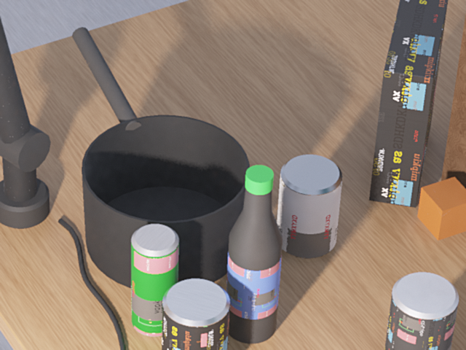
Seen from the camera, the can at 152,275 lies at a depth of 1.98 metres.
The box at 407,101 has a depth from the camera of 2.14 metres.
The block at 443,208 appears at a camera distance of 2.17 metres.
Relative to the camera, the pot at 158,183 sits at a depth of 2.25 metres.
